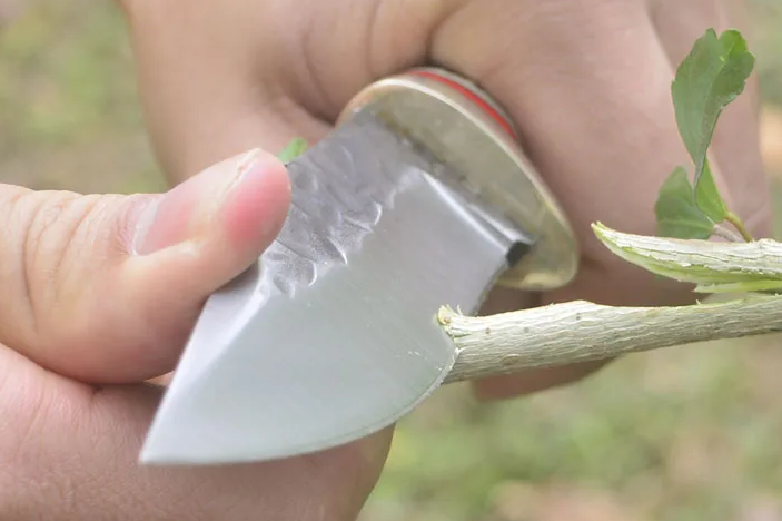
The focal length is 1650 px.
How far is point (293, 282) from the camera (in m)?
0.245
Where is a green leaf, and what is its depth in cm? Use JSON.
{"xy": [709, 90], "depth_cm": 24.7}
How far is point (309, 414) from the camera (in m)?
0.227
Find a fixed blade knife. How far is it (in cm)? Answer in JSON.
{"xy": [365, 278], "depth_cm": 25.7}
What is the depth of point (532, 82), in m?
0.312
